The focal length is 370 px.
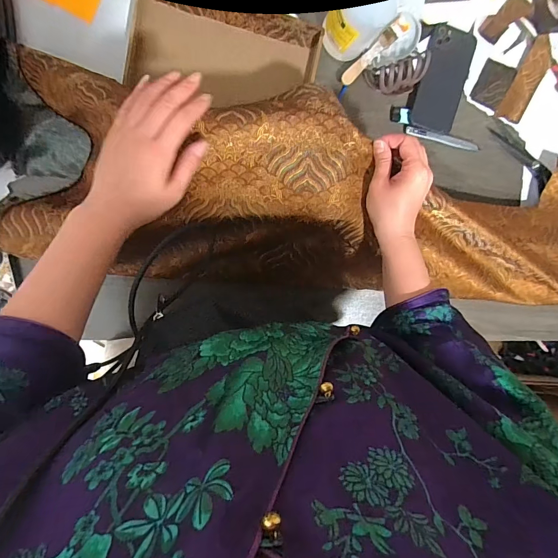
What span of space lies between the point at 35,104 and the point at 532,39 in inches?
31.86

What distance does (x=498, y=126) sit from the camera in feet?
2.199

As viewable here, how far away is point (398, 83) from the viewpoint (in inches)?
22.54

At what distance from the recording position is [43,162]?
552 millimetres

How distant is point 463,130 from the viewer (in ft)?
2.191

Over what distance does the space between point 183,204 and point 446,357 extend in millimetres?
328

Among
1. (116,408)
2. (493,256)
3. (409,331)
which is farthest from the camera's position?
(493,256)

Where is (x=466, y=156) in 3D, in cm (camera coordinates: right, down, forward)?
(35.0, -22.8, 67.9)

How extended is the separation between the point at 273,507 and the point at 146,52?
0.606 metres

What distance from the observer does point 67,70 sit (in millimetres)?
436

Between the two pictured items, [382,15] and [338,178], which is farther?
[382,15]

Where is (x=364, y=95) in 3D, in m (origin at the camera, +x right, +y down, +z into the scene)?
(0.142, -0.305, 0.607)

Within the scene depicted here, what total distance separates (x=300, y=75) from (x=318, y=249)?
297 millimetres

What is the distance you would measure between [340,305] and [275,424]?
470 mm

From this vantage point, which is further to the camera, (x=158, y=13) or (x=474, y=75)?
(x=474, y=75)

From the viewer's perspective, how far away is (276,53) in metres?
0.571

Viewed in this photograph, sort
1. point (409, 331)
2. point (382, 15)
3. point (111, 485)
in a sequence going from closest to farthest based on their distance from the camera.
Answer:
point (111, 485)
point (409, 331)
point (382, 15)

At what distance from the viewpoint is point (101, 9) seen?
52.5 centimetres

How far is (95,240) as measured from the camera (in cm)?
33.8

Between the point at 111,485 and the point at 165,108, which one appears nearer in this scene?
the point at 111,485

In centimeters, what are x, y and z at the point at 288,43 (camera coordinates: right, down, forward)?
(1.6, -36.9, 57.1)

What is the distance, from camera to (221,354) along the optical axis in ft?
0.943

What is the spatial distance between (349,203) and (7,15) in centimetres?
52.5
